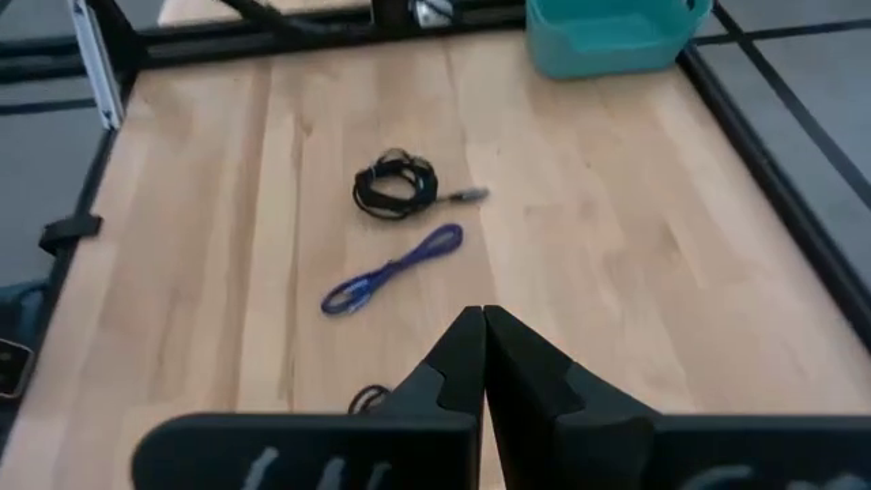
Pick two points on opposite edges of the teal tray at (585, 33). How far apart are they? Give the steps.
Real size ≈ 18.9 cm
Edges: (528, 39), (690, 39)
Size in the image = 690 − 528 = 162 px
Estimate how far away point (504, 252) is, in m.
0.433
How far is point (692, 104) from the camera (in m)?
0.531
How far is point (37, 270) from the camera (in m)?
0.461
